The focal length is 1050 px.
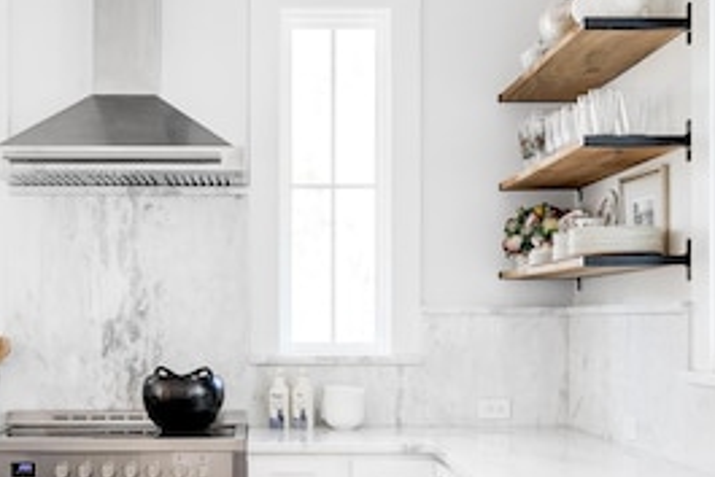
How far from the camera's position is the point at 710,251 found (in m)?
2.88

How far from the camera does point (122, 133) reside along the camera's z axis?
3.65 m

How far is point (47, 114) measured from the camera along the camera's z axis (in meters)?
4.03

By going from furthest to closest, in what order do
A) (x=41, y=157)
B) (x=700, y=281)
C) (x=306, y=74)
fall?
(x=306, y=74)
(x=41, y=157)
(x=700, y=281)

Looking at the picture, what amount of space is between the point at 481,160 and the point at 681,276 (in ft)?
3.97

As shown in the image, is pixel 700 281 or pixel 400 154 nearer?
pixel 700 281

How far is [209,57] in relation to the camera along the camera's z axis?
409 centimetres

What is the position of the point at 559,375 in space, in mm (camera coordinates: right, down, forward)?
(785, 539, 4110)

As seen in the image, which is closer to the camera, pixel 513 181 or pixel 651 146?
pixel 651 146

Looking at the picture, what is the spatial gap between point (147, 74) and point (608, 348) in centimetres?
196

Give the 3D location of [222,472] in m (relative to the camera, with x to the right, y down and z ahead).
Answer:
(-0.45, 0.78, 3.43)

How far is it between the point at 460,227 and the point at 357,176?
453 mm

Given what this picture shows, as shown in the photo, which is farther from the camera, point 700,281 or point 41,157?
point 41,157

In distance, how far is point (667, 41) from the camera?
10.4 ft

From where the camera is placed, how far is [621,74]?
11.8 feet

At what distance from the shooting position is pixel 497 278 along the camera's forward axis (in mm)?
4128

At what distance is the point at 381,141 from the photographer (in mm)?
4160

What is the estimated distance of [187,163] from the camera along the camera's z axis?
3637mm

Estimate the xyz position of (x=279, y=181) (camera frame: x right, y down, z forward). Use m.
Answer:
(-0.31, -0.22, 4.08)

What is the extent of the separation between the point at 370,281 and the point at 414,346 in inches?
12.2

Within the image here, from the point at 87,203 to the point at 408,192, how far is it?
4.10ft

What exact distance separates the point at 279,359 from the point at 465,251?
84 cm

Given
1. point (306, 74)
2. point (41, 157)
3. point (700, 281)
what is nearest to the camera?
point (700, 281)
